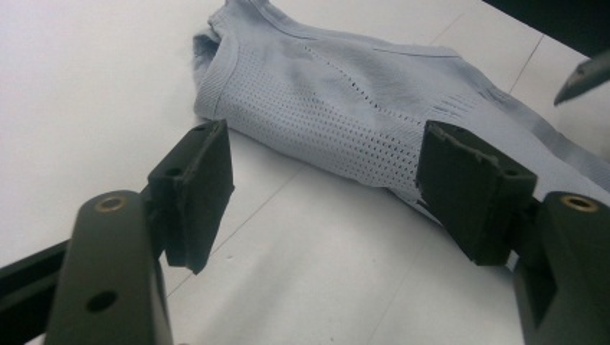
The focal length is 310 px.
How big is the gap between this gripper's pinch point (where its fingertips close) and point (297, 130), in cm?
8.8

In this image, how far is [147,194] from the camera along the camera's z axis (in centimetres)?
7.8

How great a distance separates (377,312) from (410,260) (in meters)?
0.04

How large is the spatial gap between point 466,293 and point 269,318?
0.400ft

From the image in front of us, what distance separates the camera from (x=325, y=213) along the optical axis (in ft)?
0.65

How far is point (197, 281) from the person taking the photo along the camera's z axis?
0.530 ft

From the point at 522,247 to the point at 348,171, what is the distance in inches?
4.81

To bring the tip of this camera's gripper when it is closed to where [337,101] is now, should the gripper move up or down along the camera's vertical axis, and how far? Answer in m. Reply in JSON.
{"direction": "up", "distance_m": 0.040}

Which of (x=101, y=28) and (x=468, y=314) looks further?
(x=101, y=28)

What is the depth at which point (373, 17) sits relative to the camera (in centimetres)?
33.1

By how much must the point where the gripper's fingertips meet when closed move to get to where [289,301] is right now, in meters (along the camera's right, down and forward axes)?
(-0.013, 0.074, 0.059)

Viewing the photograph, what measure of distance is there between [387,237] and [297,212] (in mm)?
61

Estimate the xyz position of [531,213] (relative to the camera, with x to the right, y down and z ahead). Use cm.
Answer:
(5.8, 1.0, 7.9)

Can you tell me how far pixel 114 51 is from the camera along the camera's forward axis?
0.758 feet

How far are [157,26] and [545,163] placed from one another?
297 millimetres

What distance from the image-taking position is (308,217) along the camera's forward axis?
0.639 ft

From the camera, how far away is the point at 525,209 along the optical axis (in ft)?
0.26

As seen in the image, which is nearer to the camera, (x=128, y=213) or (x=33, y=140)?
(x=128, y=213)

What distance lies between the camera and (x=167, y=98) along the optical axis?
0.717ft

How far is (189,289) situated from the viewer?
0.520 ft

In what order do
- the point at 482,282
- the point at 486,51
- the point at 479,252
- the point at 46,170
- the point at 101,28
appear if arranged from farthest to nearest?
the point at 486,51 > the point at 101,28 > the point at 482,282 > the point at 46,170 > the point at 479,252

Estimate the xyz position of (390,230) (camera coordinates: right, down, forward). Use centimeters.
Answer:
(5.6, 3.8, 20.3)

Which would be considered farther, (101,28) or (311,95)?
(101,28)

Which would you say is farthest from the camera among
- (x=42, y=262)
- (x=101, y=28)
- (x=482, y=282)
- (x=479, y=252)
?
(x=101, y=28)

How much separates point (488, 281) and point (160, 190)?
0.680 ft

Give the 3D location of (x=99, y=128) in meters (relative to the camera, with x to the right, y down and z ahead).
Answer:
(-0.129, -0.028, 0.195)

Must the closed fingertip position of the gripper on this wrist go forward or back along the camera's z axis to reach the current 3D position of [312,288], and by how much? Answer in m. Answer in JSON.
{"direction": "forward", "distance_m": 0.065}
